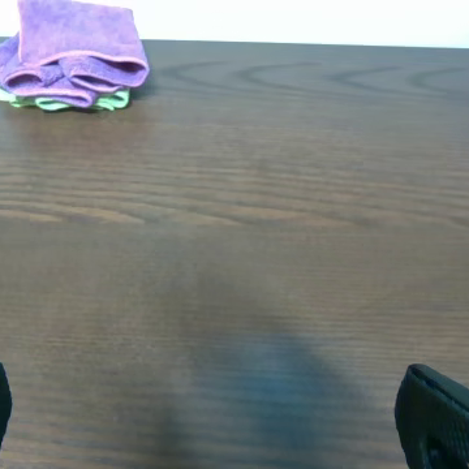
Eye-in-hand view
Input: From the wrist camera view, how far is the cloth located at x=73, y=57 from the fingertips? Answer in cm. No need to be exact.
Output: roughly 38 cm
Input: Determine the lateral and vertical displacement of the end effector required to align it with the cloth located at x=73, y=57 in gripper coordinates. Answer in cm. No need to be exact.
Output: left by 12 cm, then up by 5 cm
